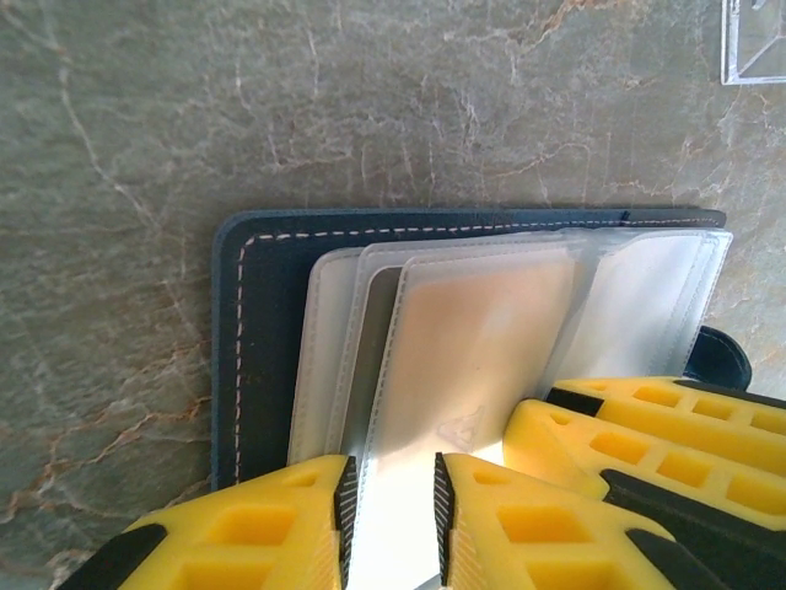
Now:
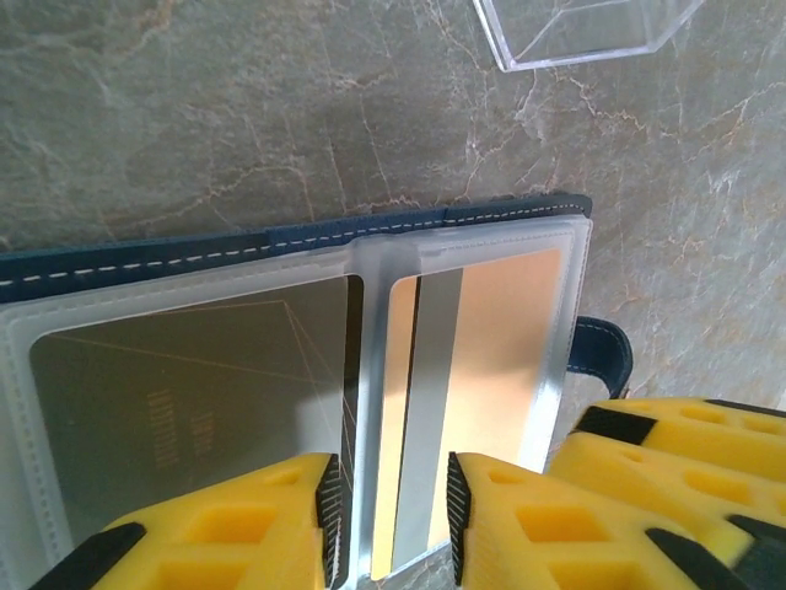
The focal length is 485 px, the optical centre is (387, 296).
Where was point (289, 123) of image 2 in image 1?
[595, 110]
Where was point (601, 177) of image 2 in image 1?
[755, 184]
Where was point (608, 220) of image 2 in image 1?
[750, 223]
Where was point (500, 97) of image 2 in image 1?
[714, 106]
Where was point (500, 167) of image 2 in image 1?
[697, 165]
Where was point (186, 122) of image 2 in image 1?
[544, 101]
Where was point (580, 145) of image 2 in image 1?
[750, 154]
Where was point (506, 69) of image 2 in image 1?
[725, 82]
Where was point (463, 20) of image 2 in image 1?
[711, 38]
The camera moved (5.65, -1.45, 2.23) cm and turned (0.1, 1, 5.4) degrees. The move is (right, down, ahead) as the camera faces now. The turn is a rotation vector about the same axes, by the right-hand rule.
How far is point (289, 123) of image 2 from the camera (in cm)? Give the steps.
Match in image 1: (595, 110)
Lens distortion: small
With the camera's turn undone = (595, 110) rotated by (-0.1, -1, -5.4) degrees = (567, 94)
Disparity in x = 567 − 289 = 278 px
Pixels from centre = 567 − 387 = 180 px
Depth = (focal length × move right − pixels from centre × move ahead) / disparity = (485 × 5.65 − 180 × 2.23) / 278 = (2740.25 − 401.4) / 278 = 2338.85 / 278 = 8.4 cm
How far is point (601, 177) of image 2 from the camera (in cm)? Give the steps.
Match in image 1: (755, 184)
Lens distortion: small
With the camera's turn undone = (755, 184) rotated by (-0.1, -1, -5.4) degrees = (730, 153)
Disparity in x = 730 − 601 = 129 px
Pixels from centre = 730 − 387 = 343 px
Depth = (focal length × move right − pixels from centre × move ahead) / disparity = (485 × 5.65 − 343 × 2.23) / 129 = (2740.25 − 764.89) / 129 = 1975.36 / 129 = 15.3 cm
